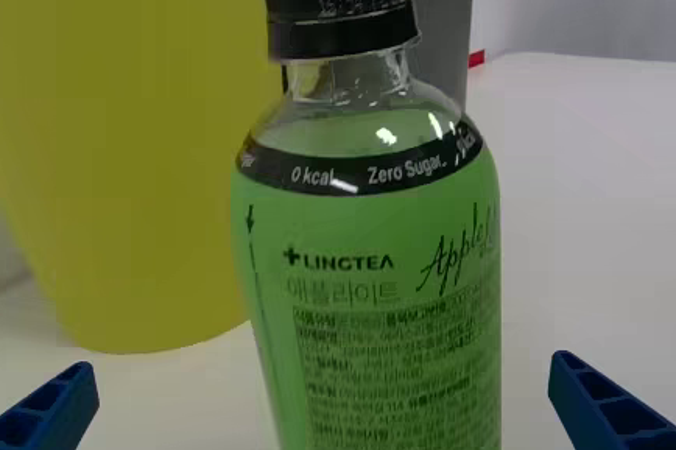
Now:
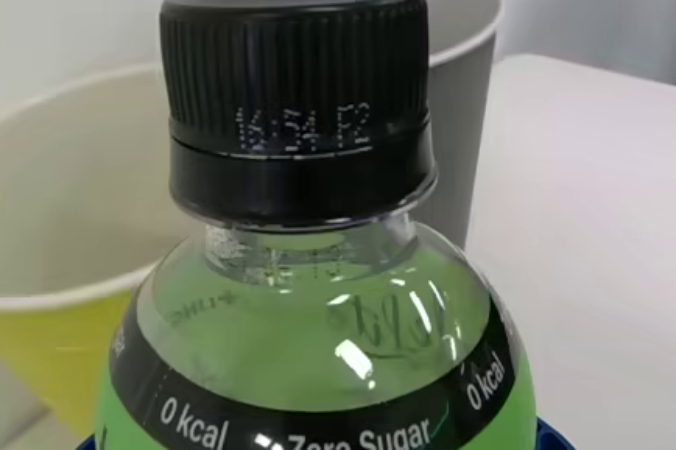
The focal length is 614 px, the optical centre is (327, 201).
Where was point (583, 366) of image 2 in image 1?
[592, 230]
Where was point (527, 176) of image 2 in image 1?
[527, 118]
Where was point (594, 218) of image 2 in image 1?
[598, 139]
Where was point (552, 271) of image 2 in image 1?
[555, 173]
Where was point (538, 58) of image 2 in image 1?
[537, 53]
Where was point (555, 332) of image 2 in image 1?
[560, 211]
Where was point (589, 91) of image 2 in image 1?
[589, 68]
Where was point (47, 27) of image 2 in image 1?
out of view
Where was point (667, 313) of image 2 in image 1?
out of view
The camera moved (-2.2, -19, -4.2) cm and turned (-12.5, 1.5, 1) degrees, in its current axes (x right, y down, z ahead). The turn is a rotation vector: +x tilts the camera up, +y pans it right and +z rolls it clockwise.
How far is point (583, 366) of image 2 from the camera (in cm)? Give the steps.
Same point in image 1: (592, 230)
Lens distortion: small
Without the rotation = (592, 230) rotated by (12.5, -1.5, -1) degrees = (576, 91)
Shift in y = 91 - 366 = -275 px
Pixels from centre = 91 - 201 = -110 px
Depth = (focal length * move down - pixels from centre * move ahead) / shift = (614 * (-19) - (-110) * (-4.2)) / (-275) = (-11666 - 462) / (-275) = -12128 / (-275) = 44.1 cm
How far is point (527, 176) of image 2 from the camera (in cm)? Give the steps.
Same point in image 1: (527, 118)
Lens distortion: small
Without the rotation = (527, 118) rotated by (12.5, -1.5, -1) degrees = (517, -27)
Shift in y = -27 - 176 = -203 px
Pixels from centre = -27 - 201 = -228 px
Depth = (focal length * move down - pixels from centre * move ahead) / shift = (614 * (-19) - (-228) * (-4.2)) / (-203) = (-11666 - 957.6) / (-203) = -12623.6 / (-203) = 62.2 cm
